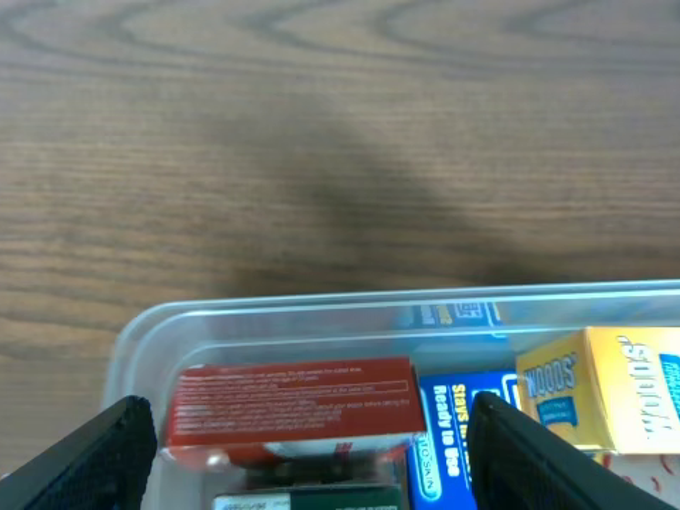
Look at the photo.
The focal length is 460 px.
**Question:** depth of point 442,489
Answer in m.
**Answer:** 0.190 m.

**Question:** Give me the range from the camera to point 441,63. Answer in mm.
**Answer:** 337 mm.

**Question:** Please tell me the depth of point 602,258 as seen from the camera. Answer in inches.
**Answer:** 11.1 in.

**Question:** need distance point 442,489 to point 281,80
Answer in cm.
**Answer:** 26.5 cm.

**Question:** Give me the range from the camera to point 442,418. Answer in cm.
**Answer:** 20.2 cm.

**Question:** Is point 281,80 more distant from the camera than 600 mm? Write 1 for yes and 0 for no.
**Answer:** 0

